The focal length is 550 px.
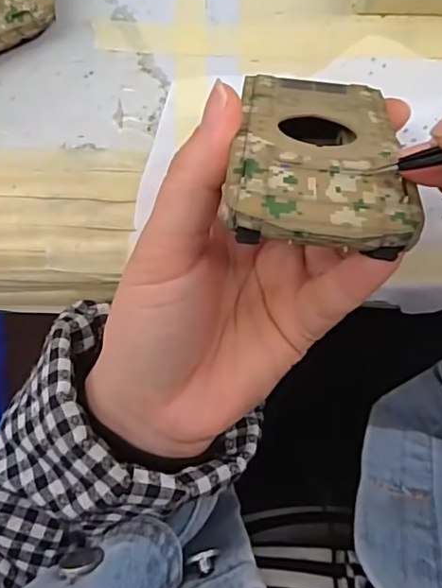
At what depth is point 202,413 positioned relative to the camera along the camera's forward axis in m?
0.20

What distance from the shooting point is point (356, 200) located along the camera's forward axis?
139 millimetres

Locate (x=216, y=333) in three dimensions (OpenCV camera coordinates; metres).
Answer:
(-0.002, 0.013, 0.207)

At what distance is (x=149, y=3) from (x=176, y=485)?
0.708 feet

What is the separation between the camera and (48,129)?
26.1 cm

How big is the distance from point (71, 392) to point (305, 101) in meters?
0.13

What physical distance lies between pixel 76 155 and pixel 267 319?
0.414 feet

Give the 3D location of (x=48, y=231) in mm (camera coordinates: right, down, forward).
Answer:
(-81, -31, 254)

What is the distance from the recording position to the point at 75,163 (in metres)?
0.26

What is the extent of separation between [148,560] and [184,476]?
3.3cm

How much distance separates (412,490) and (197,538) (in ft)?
0.36

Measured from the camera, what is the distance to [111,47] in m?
0.26

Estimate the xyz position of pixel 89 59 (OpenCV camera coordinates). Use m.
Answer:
(-0.065, -0.116, 0.258)

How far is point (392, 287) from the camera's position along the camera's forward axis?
0.25m

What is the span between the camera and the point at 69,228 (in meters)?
0.25

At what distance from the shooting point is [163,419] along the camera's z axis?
8.02 inches

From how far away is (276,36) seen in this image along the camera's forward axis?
0.25 m

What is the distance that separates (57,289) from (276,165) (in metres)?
0.15
